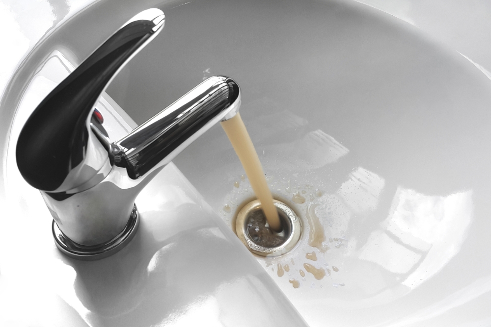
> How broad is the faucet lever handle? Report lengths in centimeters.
4.4 cm
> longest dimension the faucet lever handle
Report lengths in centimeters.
11.3 cm
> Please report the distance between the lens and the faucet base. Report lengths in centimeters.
39.7 cm
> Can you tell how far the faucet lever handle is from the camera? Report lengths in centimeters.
32.3 cm
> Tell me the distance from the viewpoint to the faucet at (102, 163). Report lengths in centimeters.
35.3 cm
